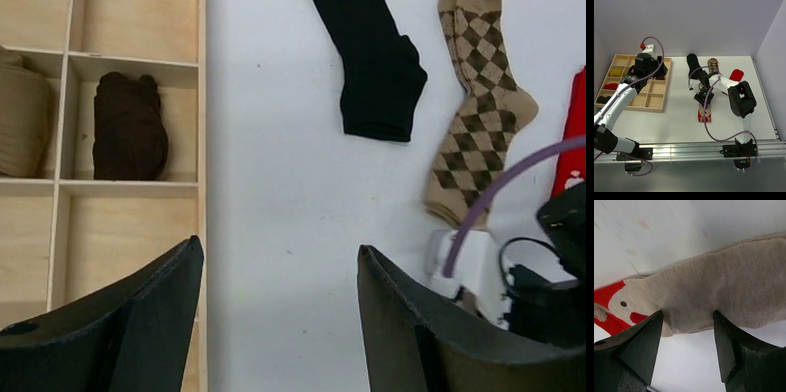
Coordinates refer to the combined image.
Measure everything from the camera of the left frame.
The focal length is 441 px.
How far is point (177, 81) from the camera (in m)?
0.41
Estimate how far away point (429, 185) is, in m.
0.47
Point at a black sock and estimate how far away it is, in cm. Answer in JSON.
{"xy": [372, 52], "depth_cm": 47.7}
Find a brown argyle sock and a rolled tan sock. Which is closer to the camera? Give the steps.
Brown argyle sock: pixel (479, 96), depth ≈ 51.0 cm
Rolled tan sock: pixel (1, 107), depth ≈ 32.7 cm
Compare the depths: 32.7 < 51.0
Answer: rolled tan sock
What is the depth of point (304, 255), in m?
0.43
